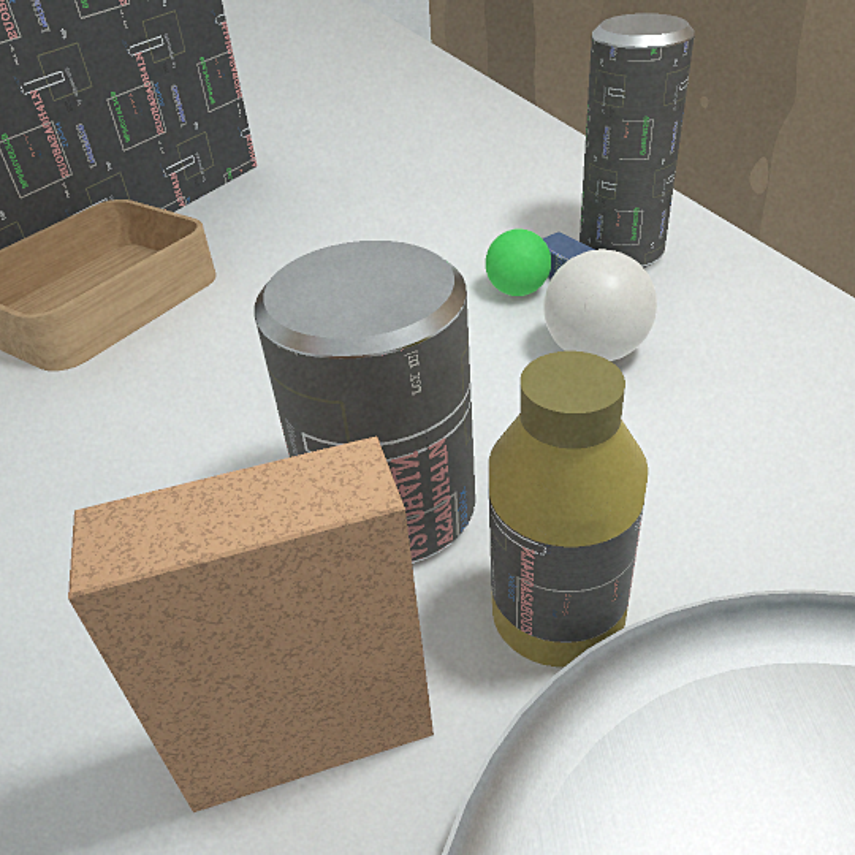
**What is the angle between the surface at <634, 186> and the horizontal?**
90 degrees

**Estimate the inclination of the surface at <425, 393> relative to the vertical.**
0 degrees

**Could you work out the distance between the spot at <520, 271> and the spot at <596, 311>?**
8.1 cm

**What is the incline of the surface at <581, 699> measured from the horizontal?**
31 degrees

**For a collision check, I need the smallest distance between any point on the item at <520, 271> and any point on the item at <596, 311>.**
2.9 cm

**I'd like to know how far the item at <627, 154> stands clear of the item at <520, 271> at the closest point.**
3.4 cm

